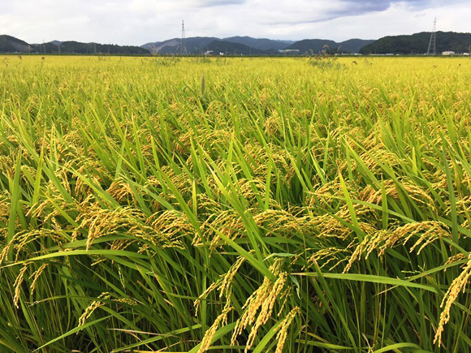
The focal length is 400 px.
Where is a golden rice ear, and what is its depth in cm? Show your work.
Location: (19, 283)
Edges: (15, 306), (26, 262)
Span in the image = sqrt((26 - 15)^2 + (306 - 262)^2) = 45 px
True span: about 13.0 cm
Depth = focal length * true span / span in the image = 400 * 13.0 / 45 = 115.6 cm
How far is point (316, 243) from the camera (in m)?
1.149
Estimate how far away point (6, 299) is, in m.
1.158
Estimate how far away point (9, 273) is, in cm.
115.9
